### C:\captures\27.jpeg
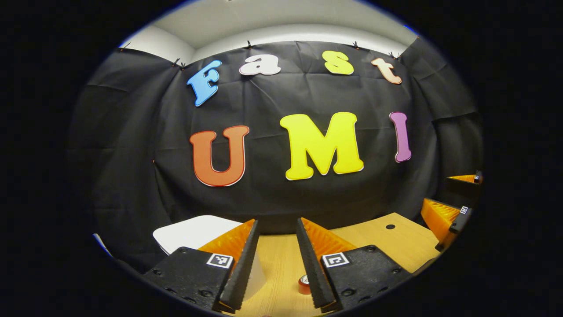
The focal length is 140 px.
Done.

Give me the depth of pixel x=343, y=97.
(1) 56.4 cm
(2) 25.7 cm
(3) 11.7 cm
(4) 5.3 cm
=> 1
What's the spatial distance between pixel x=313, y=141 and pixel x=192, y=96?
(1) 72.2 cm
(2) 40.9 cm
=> 1
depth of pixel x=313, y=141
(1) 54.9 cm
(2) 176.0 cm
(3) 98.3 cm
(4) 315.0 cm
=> 1
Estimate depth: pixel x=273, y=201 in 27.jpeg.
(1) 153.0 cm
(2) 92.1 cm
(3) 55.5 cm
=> 3
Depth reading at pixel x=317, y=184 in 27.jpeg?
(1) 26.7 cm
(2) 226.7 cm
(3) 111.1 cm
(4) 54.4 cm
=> 4
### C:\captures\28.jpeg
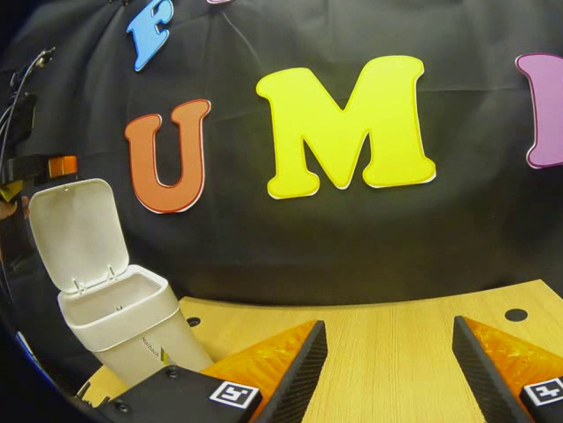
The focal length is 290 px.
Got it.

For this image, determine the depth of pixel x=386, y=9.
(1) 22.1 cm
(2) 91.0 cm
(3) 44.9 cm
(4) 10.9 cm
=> 3
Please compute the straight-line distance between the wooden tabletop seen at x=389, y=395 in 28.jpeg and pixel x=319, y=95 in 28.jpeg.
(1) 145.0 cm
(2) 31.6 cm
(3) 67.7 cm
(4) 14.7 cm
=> 3
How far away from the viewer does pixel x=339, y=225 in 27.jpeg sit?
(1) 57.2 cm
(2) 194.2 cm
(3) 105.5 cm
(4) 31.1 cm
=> 1
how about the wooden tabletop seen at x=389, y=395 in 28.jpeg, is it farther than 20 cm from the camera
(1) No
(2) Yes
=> 2
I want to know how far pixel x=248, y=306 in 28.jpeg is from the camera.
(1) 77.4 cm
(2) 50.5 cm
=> 1
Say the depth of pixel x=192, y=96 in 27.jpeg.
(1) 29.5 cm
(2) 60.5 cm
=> 2
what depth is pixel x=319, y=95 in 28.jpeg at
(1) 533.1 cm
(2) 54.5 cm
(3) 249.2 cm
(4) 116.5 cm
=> 2
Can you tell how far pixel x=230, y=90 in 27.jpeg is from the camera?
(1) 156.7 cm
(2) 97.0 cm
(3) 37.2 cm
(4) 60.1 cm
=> 4
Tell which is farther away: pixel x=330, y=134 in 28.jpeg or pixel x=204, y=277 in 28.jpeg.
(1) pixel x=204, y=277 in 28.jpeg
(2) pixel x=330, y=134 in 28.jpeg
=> 1
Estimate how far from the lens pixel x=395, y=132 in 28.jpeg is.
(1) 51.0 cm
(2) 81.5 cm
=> 1
